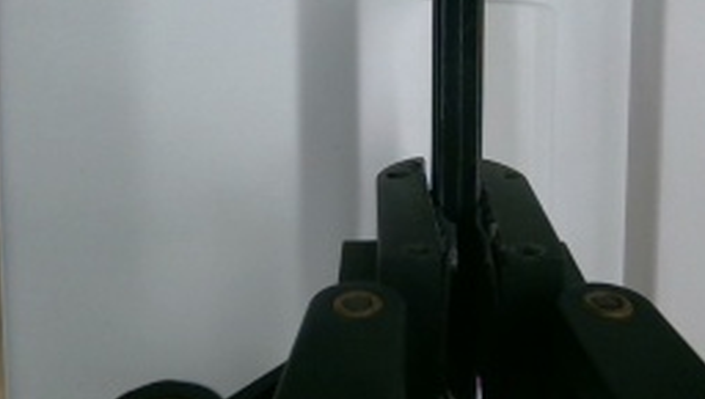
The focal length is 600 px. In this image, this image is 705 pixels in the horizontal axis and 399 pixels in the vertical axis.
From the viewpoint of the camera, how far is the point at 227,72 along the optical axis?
170mm

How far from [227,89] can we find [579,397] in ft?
0.430

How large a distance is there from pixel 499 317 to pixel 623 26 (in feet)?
0.503

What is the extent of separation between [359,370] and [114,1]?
14.0 centimetres

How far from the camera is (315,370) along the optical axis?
6.2cm

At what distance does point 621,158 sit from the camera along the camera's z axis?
19.6 cm

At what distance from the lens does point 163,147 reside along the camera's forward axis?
0.170 m

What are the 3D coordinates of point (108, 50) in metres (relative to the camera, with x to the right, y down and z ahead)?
(-0.066, -0.040, 0.165)

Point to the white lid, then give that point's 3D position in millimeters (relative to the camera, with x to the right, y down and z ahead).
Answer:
[213, 97], at (-39, -29, 170)

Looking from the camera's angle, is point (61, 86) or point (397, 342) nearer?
point (397, 342)

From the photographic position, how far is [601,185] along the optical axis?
19.7cm

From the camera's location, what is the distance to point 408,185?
0.322ft

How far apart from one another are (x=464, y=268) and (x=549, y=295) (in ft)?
0.050

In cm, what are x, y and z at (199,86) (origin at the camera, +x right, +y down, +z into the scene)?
(-4.2, -3.2, 16.9)

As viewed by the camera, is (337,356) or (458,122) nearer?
(337,356)

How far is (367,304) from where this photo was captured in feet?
0.239

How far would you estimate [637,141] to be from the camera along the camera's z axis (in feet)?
0.641

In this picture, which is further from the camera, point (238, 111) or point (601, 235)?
point (601, 235)
